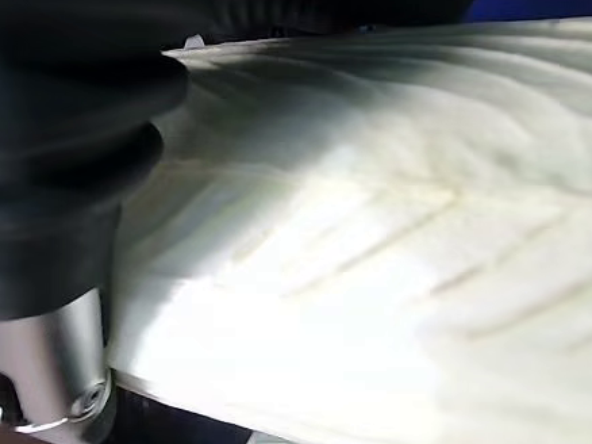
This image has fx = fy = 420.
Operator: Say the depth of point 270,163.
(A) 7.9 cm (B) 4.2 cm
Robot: A
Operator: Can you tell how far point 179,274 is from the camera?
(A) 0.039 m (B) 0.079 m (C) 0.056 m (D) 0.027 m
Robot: B
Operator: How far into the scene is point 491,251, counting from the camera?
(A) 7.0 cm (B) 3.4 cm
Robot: A
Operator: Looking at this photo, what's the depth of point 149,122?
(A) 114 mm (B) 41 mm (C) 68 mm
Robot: C
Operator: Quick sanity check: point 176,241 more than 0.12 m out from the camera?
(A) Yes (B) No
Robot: B
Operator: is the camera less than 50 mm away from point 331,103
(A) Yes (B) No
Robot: B
